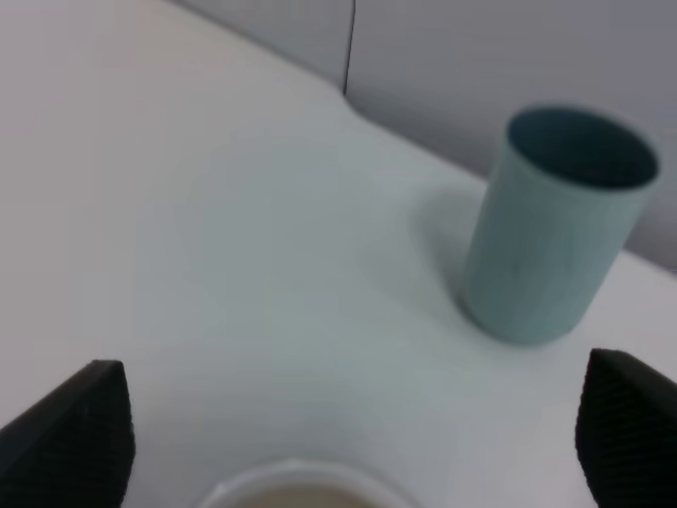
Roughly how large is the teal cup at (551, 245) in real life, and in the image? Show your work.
Actual span ≈ 12.1 cm
Edges: (519, 342), (595, 113)
Span in pixels = √((595 - 519)² + (342 - 113)²) = 241 px
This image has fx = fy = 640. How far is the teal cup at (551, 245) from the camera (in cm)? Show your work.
Distance = focal length · actual span / span in pixels = 640 · 12.1 / 241 = 32.1 cm
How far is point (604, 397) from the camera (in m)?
0.106
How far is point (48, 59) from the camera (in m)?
0.507
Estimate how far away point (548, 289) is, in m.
0.310
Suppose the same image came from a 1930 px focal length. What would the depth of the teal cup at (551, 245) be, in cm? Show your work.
Distance = focal length · actual span / span in pixels = 1930 · 12.1 / 241 = 96.9 cm
